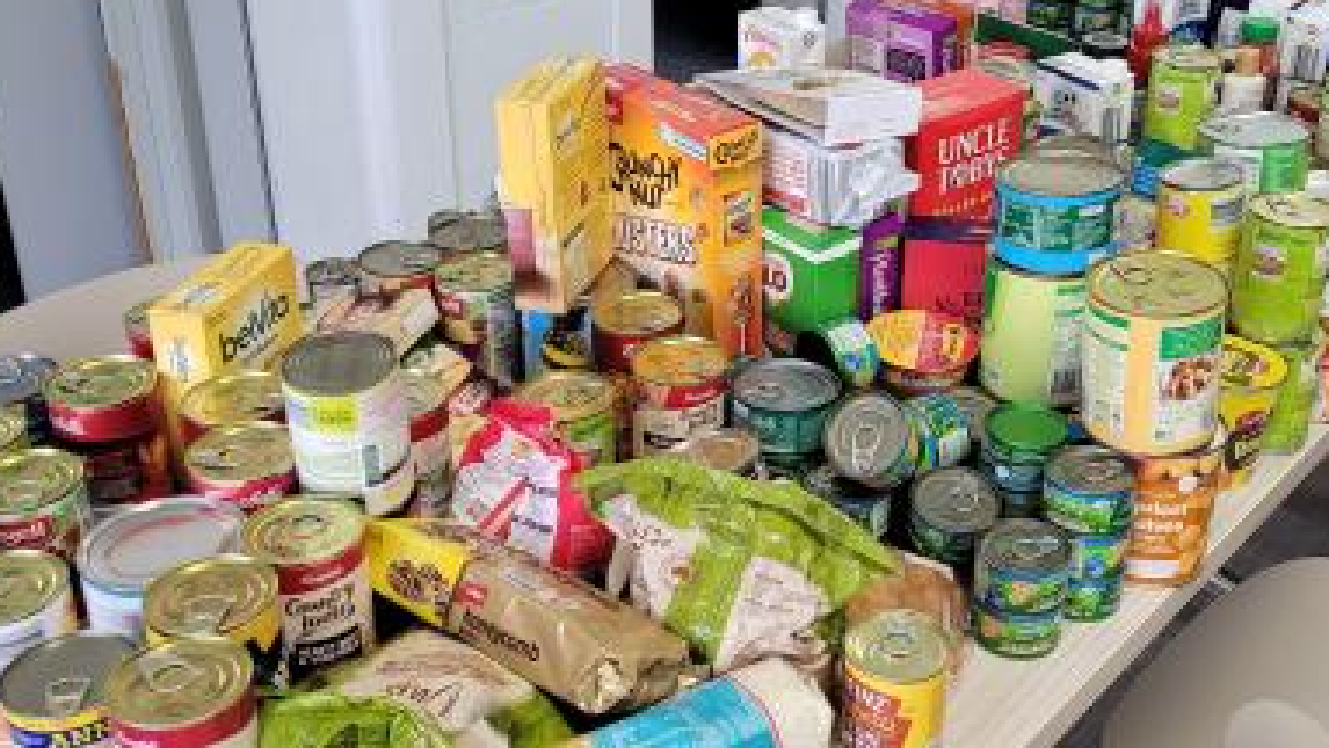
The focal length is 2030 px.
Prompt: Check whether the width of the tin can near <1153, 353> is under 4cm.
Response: no

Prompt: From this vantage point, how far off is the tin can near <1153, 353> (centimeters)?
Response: 134.6

